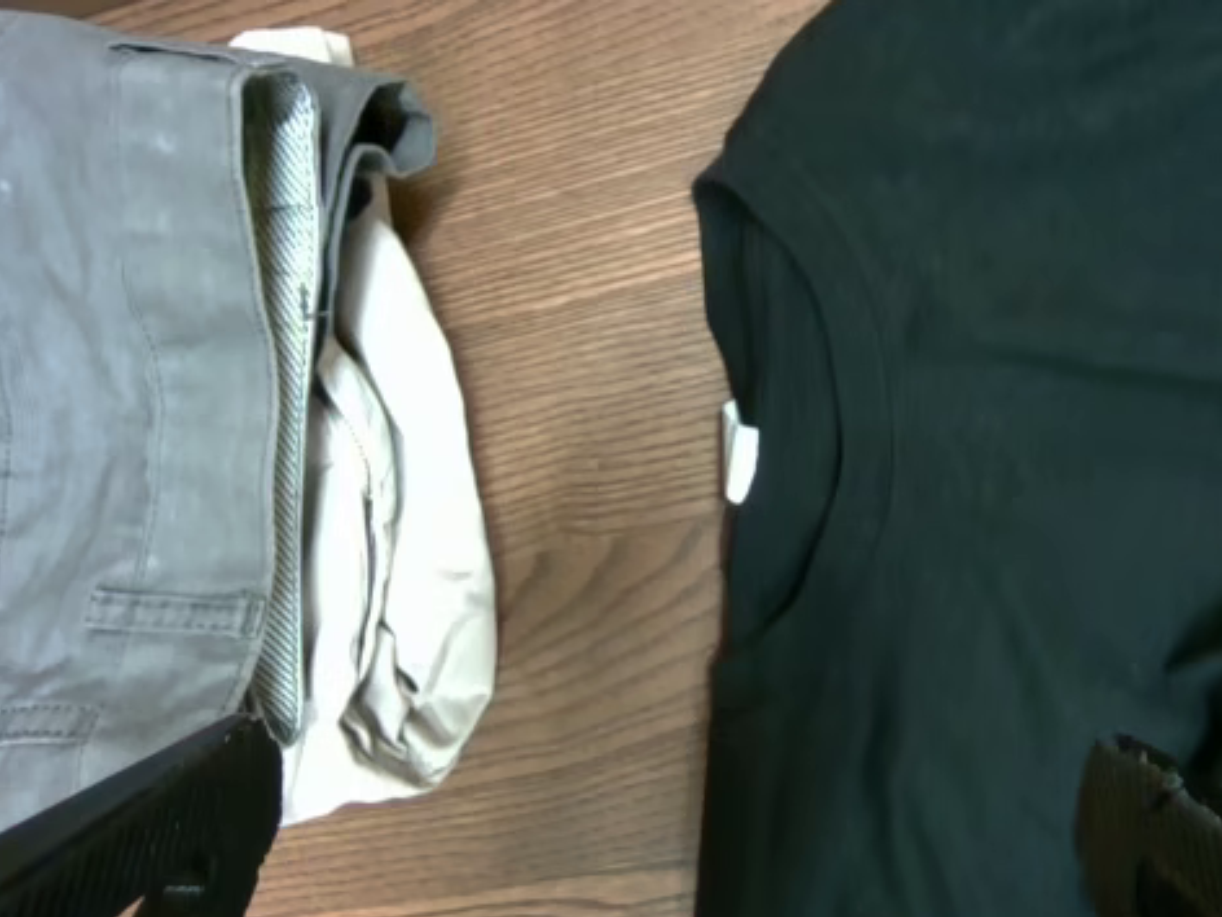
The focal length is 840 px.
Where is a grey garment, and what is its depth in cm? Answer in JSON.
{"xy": [86, 216], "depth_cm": 21.8}
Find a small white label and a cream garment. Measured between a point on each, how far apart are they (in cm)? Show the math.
Small white label: pixel (741, 439), depth ~ 30.0 cm
Cream garment: pixel (397, 560), depth ~ 29.2 cm
Offset in the image plane ~ 12.7 cm
Depth offset = 30.0 - 29.2 = 0.8 cm
Straight-line distance = sqrt(offset in the image plane**2 + depth offset**2) = sqrt(12.7**2 + 0.8**2) = 12.7 cm
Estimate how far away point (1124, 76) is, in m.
0.293
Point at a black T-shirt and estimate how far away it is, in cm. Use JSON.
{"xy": [1109, 224], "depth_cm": 29.3}
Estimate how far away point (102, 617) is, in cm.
22.9
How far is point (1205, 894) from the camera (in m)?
0.074
